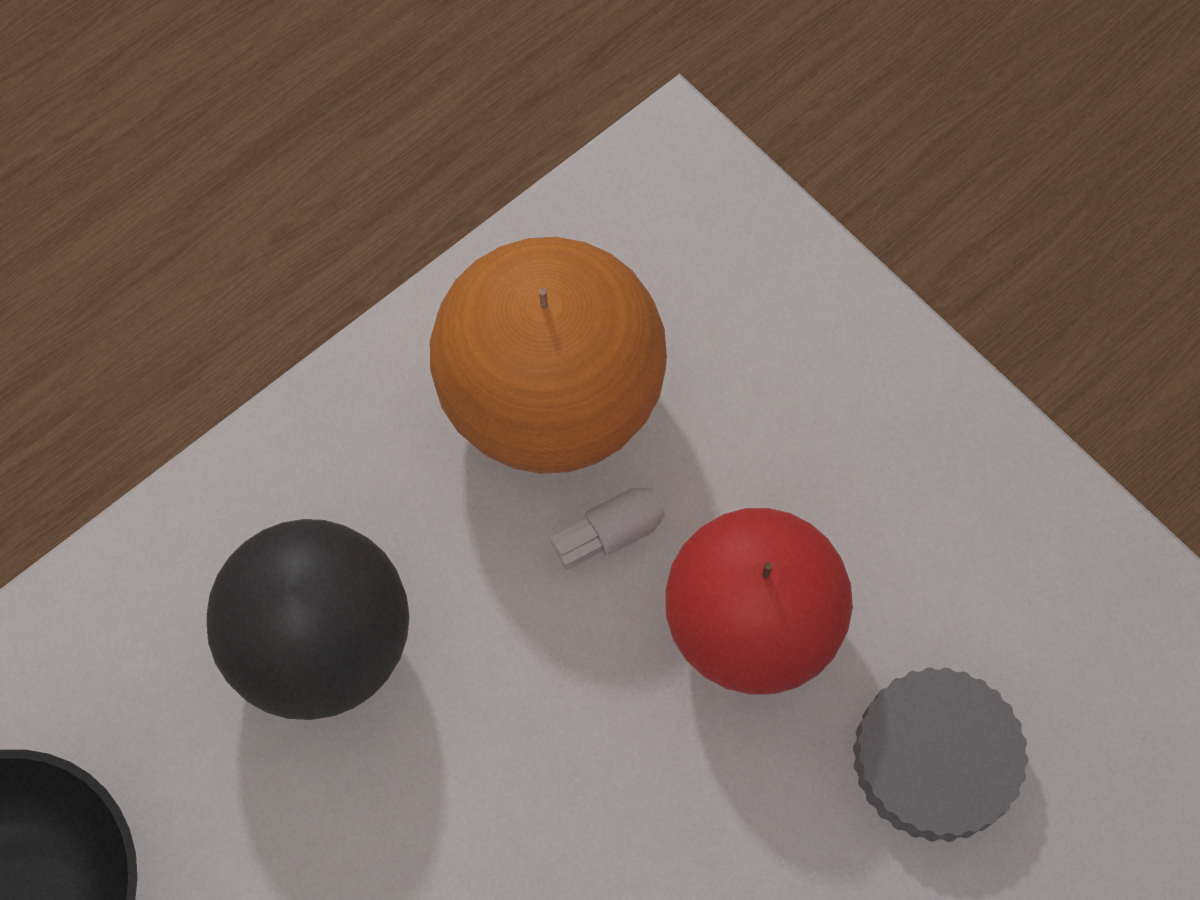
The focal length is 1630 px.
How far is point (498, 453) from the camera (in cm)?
55.8
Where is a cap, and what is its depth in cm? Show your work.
Location: (940, 754)
Edges: (872, 702), (1009, 808)
Size in the image = √((1009 − 872)² + (808 − 702)²) = 173 px
Real size ≈ 5.6 cm
Depth = focal length × real size ÷ size in the image = 1630 × 5.6 ÷ 173 = 52.8 cm
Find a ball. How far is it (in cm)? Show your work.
Location: (307, 619)
Edges: (236, 690), (379, 547)
Size in the image = √((379 − 236)² + (690 − 547)²) = 202 px
Real size ≈ 6.5 cm
Depth = focal length × real size ÷ size in the image = 1630 × 6.5 ÷ 202 = 52.5 cm
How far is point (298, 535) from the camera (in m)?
0.527
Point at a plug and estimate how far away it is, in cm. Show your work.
Location: (609, 527)
Edges: (557, 554), (658, 501)
Size in the image = √((658 − 557)² + (554 − 501)²) = 114 px
Real size ≈ 4.1 cm
Depth = focal length × real size ÷ size in the image = 1630 × 4.1 ÷ 114 = 58.6 cm
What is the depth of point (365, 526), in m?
0.591
